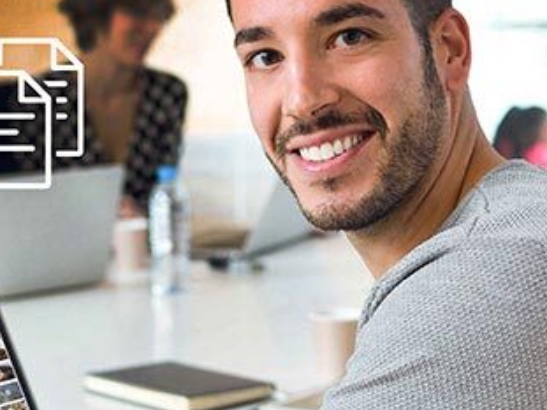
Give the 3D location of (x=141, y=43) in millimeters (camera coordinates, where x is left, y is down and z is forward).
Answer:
(337, -413, 4063)

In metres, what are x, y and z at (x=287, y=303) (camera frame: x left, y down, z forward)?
(-0.03, 0.18, 2.88)

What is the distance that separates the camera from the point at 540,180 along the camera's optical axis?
115 centimetres

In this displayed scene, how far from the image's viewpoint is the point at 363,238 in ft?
4.16

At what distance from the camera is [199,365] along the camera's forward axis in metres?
2.31

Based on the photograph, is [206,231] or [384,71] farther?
[206,231]

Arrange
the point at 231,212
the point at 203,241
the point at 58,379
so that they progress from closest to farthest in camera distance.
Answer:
the point at 58,379, the point at 203,241, the point at 231,212

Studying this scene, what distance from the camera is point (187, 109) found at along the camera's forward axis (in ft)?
14.1

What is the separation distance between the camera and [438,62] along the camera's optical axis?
1.25 metres

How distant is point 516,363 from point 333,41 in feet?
1.02

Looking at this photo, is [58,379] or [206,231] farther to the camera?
[206,231]

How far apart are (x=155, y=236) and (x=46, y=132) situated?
1.05ft

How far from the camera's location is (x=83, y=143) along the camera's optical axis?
3665 millimetres

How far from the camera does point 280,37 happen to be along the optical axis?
120 cm

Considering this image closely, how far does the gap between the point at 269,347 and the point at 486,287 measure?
4.80 feet

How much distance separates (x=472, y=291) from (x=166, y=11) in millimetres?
3343

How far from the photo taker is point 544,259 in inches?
40.7

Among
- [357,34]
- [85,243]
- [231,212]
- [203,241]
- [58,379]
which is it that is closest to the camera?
[357,34]

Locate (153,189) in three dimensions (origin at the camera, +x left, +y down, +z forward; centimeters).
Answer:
(29, -4, 385)

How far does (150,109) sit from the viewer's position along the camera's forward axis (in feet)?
12.9

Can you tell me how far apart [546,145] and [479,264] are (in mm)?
2618

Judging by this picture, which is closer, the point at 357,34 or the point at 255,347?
the point at 357,34

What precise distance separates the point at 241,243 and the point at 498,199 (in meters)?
2.44
